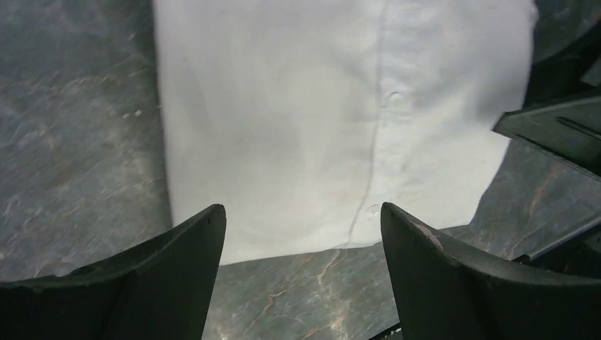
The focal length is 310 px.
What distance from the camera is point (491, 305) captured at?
2.38 inches

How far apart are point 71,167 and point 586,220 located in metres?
0.591

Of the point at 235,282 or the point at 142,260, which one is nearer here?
the point at 142,260

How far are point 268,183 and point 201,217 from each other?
7.9 centimetres

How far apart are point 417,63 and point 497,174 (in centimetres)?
19.6

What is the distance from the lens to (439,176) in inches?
9.82

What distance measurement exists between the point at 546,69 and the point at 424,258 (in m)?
0.258

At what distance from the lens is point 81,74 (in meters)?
0.176

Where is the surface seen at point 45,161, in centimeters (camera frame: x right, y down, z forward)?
(-15.6, -0.5, 18.2)

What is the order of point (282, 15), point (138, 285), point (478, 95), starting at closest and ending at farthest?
point (138, 285), point (282, 15), point (478, 95)

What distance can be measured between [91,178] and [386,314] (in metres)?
0.304

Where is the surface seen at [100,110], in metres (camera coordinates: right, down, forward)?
(-0.125, -0.037, 0.184)

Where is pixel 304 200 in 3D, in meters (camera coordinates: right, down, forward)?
(-0.001, 0.020, 0.209)

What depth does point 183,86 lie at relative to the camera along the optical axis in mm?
160

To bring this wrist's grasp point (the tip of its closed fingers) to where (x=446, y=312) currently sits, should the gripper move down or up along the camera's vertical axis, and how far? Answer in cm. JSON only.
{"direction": "down", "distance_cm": 1.9}

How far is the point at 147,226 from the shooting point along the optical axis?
214 millimetres

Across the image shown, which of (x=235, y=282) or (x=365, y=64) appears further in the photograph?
(x=235, y=282)

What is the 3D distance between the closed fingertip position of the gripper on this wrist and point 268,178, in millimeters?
51

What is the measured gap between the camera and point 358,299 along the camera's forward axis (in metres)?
0.310

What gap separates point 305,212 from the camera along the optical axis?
0.702 ft

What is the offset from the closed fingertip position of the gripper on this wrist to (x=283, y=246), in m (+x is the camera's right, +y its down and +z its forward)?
(-0.015, 0.039, 0.081)

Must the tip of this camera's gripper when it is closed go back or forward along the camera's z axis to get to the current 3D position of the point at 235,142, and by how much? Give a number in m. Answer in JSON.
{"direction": "forward", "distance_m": 0.029}

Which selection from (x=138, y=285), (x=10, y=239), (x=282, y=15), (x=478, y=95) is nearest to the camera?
(x=138, y=285)

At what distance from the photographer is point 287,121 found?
184 mm

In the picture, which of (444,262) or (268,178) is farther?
(268,178)

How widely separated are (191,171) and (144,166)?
0.049 meters

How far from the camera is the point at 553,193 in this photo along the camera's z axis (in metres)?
0.377
